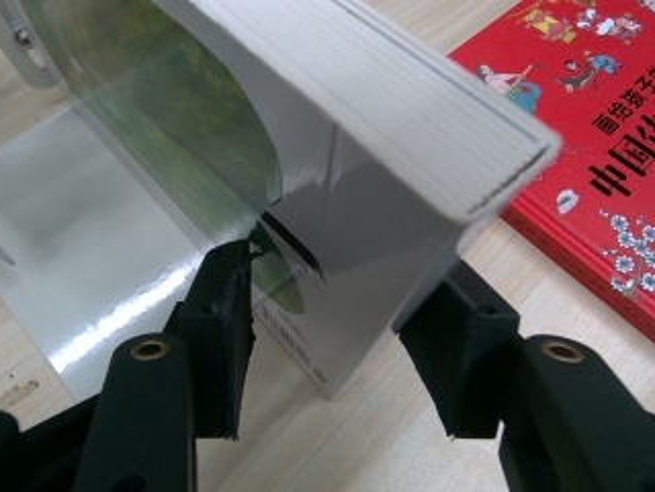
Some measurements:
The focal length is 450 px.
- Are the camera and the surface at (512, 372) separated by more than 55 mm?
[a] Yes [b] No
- a
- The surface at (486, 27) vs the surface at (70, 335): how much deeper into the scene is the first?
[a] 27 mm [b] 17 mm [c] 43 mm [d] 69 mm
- d
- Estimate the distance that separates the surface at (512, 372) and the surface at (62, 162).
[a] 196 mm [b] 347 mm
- a
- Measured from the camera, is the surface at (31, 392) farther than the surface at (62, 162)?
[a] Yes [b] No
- b
